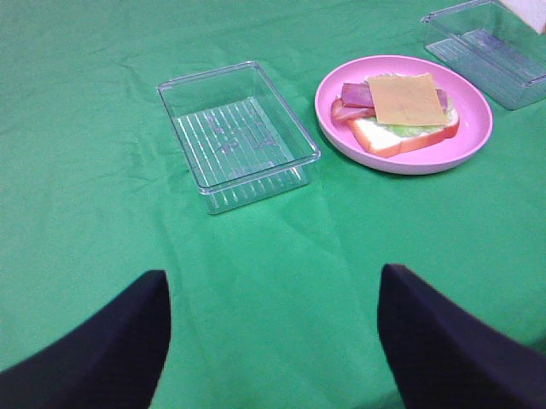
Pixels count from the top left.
The distance between the camera and pixel (274, 30) comes out to 69.6 cm.
As the crow flies, pixel (415, 138) to pixel (274, 30) is 32.9 cm.
Relative to the camera, pixel (32, 148) sits at a depth of 51.3 cm.
Of the pair pixel (138, 158) and pixel (436, 14), the one farther out is pixel (436, 14).
When pixel (415, 138) and pixel (109, 381) are compared by distance to the camera, the closer is pixel (109, 381).
